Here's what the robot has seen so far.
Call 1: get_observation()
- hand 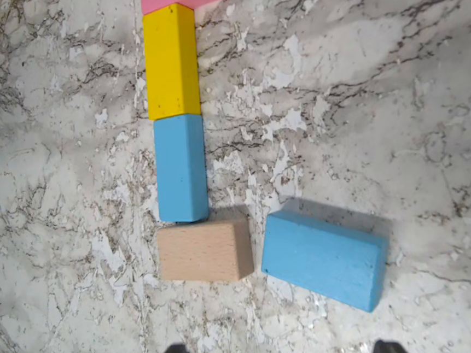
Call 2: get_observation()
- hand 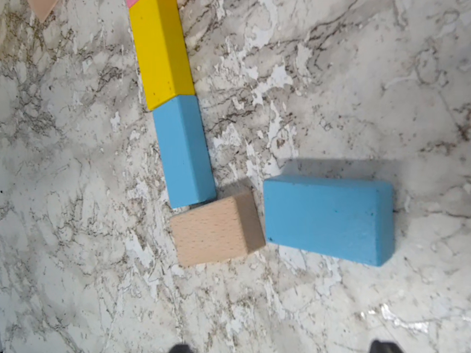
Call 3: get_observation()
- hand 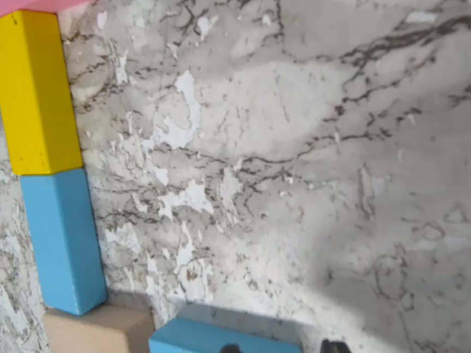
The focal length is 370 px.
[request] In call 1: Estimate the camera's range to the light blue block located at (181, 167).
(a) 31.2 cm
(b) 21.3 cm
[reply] b
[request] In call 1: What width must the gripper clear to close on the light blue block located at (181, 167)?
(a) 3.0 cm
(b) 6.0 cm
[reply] a
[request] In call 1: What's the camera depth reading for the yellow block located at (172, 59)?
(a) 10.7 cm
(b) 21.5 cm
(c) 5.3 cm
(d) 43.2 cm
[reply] b
